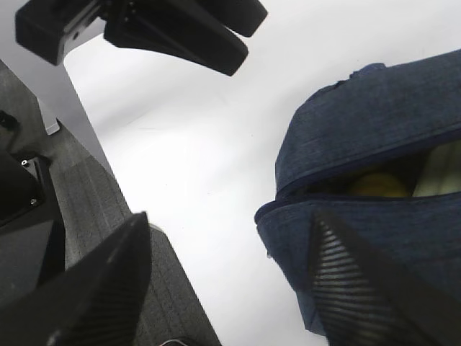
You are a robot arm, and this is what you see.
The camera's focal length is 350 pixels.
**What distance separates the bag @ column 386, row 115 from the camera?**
Roughly 21.9cm.

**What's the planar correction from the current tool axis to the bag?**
Right 9.9cm, then up 0.7cm.

